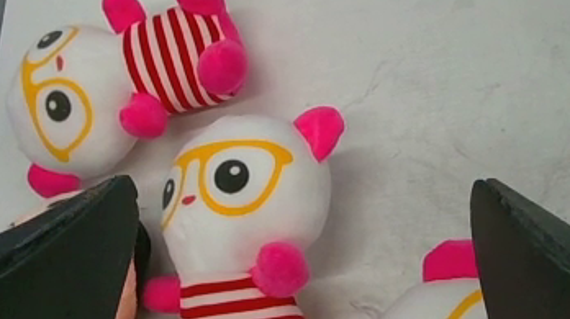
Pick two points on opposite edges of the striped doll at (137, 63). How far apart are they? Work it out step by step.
True size ≈ 17.8 cm
Opposite edges: (17, 138), (226, 9)
Apparent size = √((226 − 17)² + (138 − 9)²) = 246 px
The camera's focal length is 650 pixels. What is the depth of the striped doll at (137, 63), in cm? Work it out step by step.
Distance from the camera = focal length × true size / apparent size = 650 × 17.8 / 246 = 47.0 cm
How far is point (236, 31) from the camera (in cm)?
49.5
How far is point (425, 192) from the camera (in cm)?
43.7
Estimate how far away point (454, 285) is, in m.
0.341
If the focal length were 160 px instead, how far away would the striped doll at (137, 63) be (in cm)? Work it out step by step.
Distance from the camera = focal length × true size / apparent size = 160 × 17.8 / 246 = 11.6 cm
